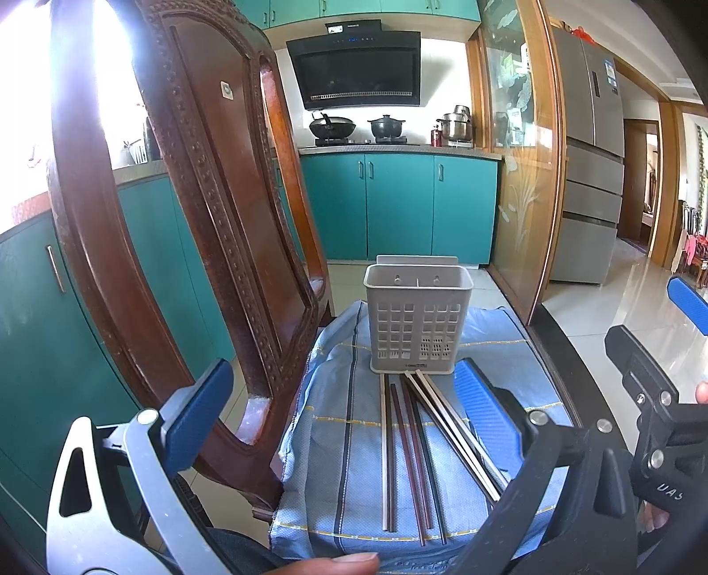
What depth would a depth sensor at the camera report for the spot at pixel (x=533, y=183)?
Answer: ~997 mm
How much more remote from the camera is the spot at pixel (x=538, y=114) than the spot at pixel (x=251, y=160)?
Answer: ~538 mm
Need depth of the spot at pixel (x=506, y=169) from the camera.
Answer: ~1300 mm
I'd like the distance from the camera to the spot at pixel (x=382, y=500).
Answer: ~221 mm
What is the distance between the camera and the spot at pixel (x=475, y=231)?
Answer: ~1574 mm
What depth would a depth sensor at the camera report for the spot at pixel (x=328, y=226)?
Answer: ~1724 mm
Find the distance between the spot at pixel (x=475, y=231) and the spot at pixel (x=506, y=169).
Answer: ~460 mm
